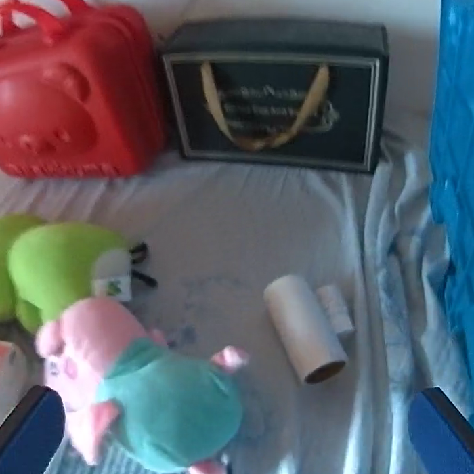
Which one would be bigger if you held them side by side, the red bear case at [56, 97] or the white paper roll at [307, 328]? The red bear case
If someone dragged the dark gift bag at [279, 97] to the pink pig plush at [151, 389], would that drag bring the object closer to the camera or farther from it? Closer
The pink pig plush at [151, 389] is the target. Does the red bear case at [56, 97] need to go farther from the camera or closer to it to reach it? Answer with one word. Closer
Someone wants to drag the red bear case at [56, 97] to the pink pig plush at [151, 389]. Do they drag it right or left in the picture? Right
which direction does the pink pig plush at [151, 389] need to be dragged to reach the white paper roll at [307, 328], right or left? Right
Compared with the dark gift bag at [279, 97], is the pink pig plush at [151, 389] on the right or the left in the picture? Left
To get the red bear case at [56, 97] to the pink pig plush at [151, 389], which way does it have to go in the frame: down or up? Down
